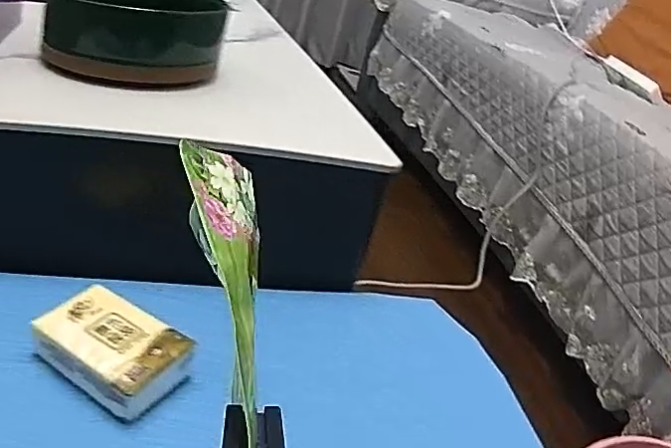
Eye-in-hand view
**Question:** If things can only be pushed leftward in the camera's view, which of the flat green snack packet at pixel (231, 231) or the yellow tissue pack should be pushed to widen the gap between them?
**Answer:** The yellow tissue pack

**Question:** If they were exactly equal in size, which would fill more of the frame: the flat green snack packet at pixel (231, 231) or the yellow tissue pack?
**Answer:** The flat green snack packet

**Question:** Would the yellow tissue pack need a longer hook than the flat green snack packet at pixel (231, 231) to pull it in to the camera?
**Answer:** Yes

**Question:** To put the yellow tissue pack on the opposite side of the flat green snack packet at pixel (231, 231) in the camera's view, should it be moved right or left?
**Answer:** Right

